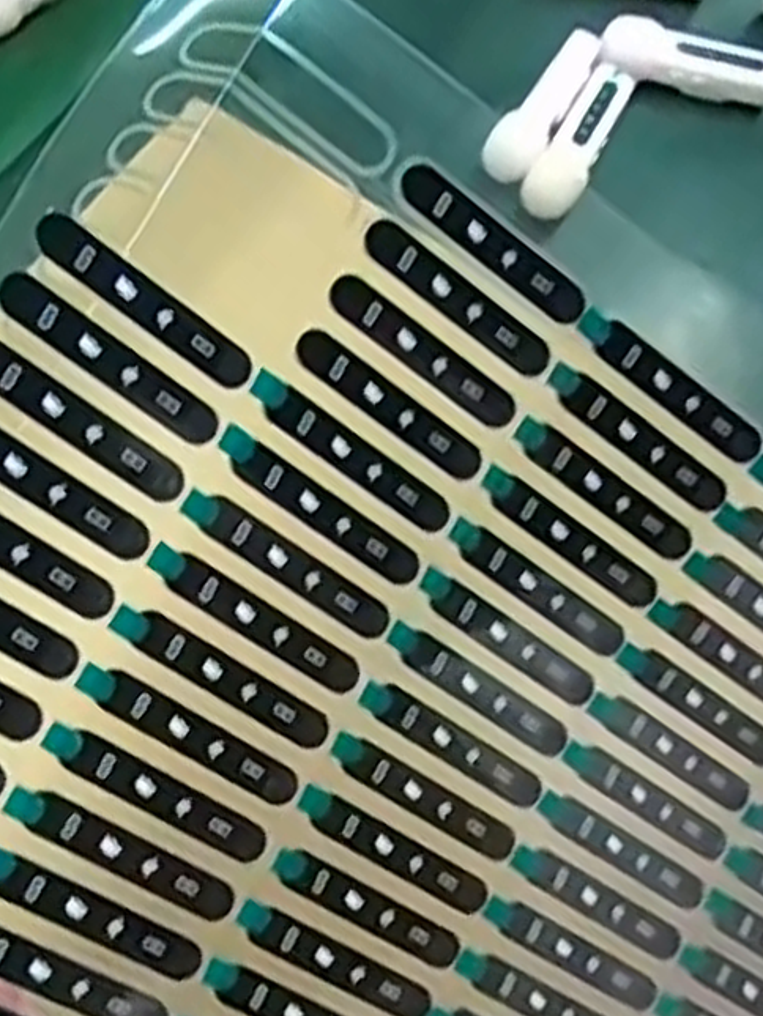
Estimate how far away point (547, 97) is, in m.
0.380
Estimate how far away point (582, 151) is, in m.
0.378
